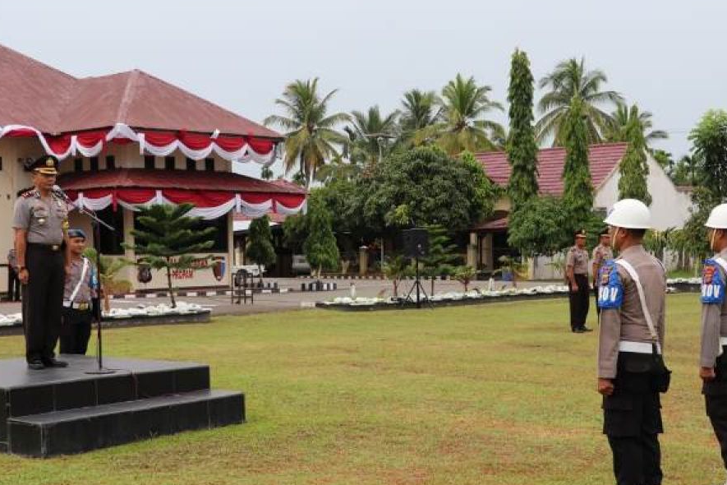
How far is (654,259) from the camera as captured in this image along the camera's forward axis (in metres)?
5.93

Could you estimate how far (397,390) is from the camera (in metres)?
11.0

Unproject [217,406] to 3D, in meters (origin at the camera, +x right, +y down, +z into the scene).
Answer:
(-1.16, 1.30, 8.86)

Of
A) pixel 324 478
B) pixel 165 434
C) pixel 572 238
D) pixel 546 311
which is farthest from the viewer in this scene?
pixel 572 238

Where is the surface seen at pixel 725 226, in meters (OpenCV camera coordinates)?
(2.07, -0.09, 6.43)

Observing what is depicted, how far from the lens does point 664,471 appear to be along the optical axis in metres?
7.08

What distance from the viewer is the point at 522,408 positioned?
387 inches

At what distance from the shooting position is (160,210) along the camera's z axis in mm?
25200

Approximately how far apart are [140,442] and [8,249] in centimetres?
2558

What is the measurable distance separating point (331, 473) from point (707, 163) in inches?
1698

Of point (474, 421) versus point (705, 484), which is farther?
point (474, 421)

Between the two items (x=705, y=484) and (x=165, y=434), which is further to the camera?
(x=165, y=434)

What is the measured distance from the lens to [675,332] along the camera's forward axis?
60.1ft

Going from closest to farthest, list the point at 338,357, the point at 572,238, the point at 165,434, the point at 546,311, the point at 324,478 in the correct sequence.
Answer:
the point at 324,478 < the point at 165,434 < the point at 338,357 < the point at 546,311 < the point at 572,238

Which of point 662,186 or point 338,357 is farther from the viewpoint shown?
point 662,186

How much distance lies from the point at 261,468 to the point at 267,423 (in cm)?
176

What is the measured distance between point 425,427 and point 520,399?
5.91 ft

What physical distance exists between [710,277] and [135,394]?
4.44 meters

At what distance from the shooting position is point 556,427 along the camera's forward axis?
8798mm

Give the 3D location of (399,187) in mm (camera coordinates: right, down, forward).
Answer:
(1478, -2233, 46046)

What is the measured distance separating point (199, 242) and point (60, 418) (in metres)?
27.5

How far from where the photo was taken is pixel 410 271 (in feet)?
87.6

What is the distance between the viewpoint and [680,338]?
17250 millimetres
